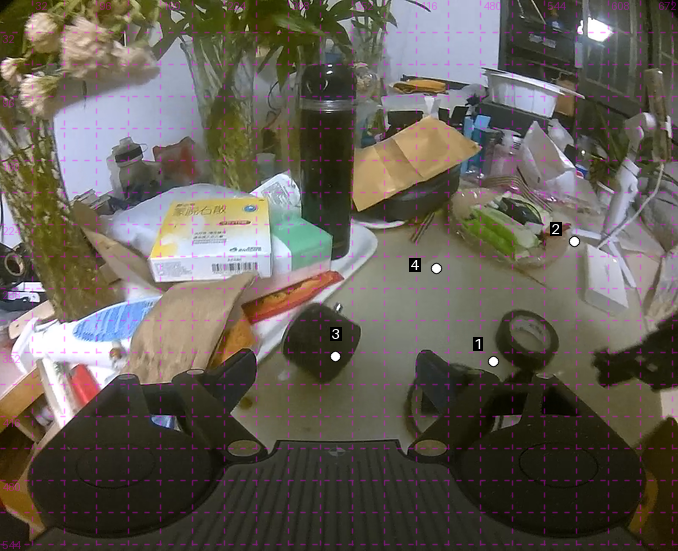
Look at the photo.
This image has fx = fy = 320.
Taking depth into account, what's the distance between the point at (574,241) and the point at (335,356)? ~527 millimetres.
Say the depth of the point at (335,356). ~252 millimetres.
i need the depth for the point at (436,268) ~406 millimetres.
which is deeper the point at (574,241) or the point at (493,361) The point at (574,241).
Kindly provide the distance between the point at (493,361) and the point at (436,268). ~159 millimetres.
